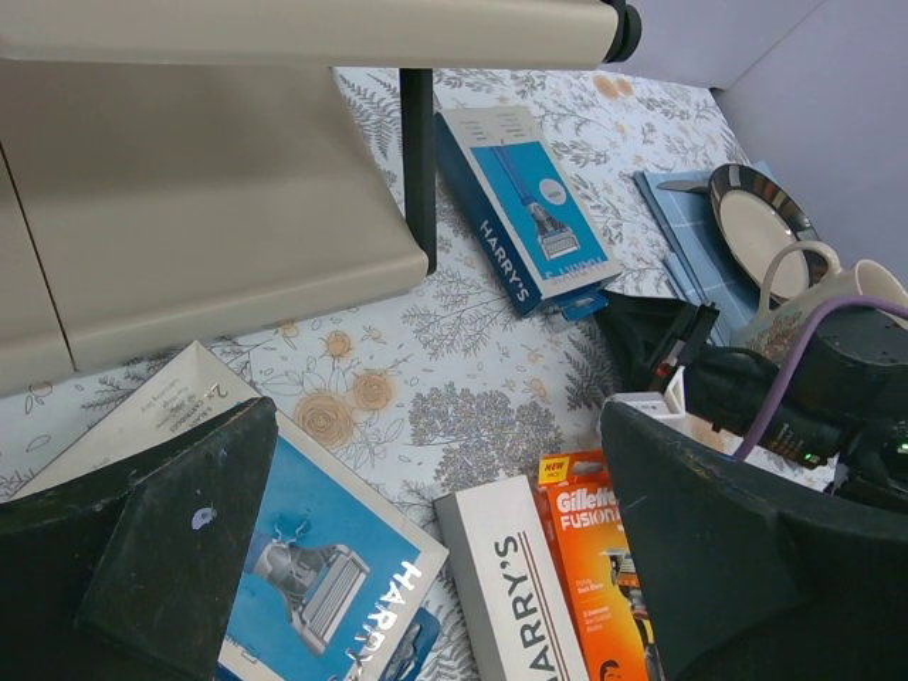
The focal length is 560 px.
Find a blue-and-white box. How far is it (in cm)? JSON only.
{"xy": [546, 248], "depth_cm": 46.8}
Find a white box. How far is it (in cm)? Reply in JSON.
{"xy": [508, 589], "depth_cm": 33.0}
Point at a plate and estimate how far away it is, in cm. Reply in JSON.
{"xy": [758, 216], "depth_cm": 72.0}
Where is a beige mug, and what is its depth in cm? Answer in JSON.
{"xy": [771, 334], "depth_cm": 54.7}
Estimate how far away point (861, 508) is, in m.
0.079
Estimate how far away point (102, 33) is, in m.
0.144
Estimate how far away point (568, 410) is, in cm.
45.4
